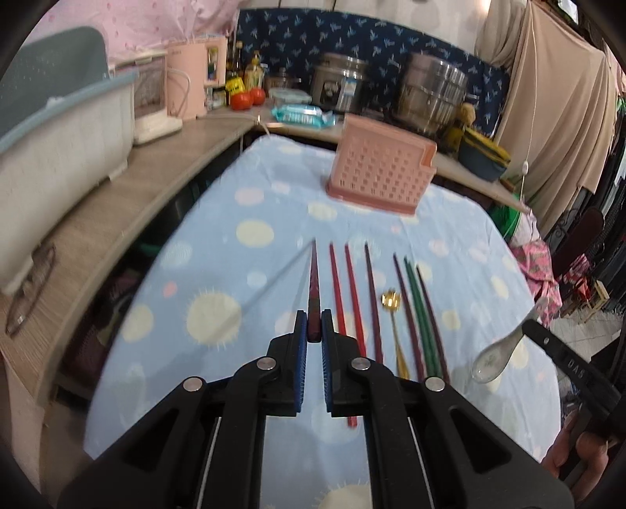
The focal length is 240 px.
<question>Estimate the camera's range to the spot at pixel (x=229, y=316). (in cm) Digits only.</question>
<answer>23.7</answer>
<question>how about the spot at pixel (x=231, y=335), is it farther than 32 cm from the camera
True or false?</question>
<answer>false</answer>
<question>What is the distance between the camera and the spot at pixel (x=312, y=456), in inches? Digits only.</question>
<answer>6.1</answer>
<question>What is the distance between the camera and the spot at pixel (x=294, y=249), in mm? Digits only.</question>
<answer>320</answer>
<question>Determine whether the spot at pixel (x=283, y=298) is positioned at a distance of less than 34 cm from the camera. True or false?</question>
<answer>true</answer>
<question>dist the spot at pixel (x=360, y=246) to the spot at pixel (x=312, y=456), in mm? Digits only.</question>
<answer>280</answer>
